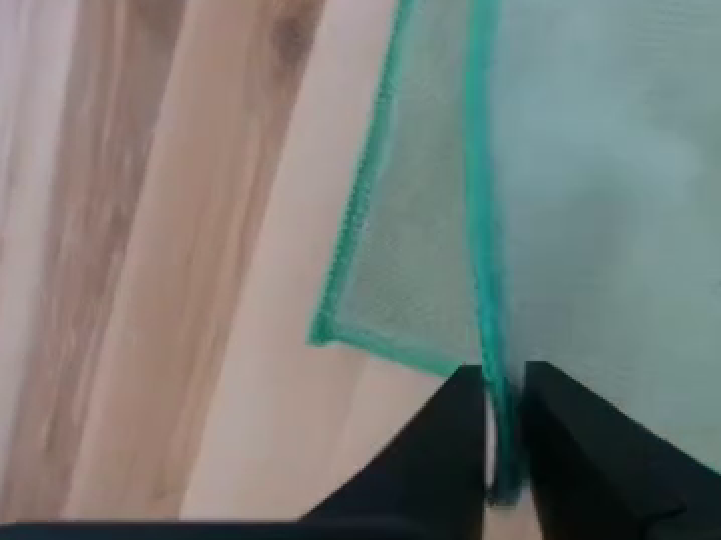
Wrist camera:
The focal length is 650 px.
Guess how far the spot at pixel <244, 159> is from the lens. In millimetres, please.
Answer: 192
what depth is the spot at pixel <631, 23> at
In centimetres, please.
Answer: 14.6
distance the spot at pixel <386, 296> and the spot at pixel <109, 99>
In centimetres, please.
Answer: 10.6
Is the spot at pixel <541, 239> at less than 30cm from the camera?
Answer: Yes
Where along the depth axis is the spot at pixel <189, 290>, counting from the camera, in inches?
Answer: 8.1
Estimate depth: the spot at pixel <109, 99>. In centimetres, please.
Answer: 20.8
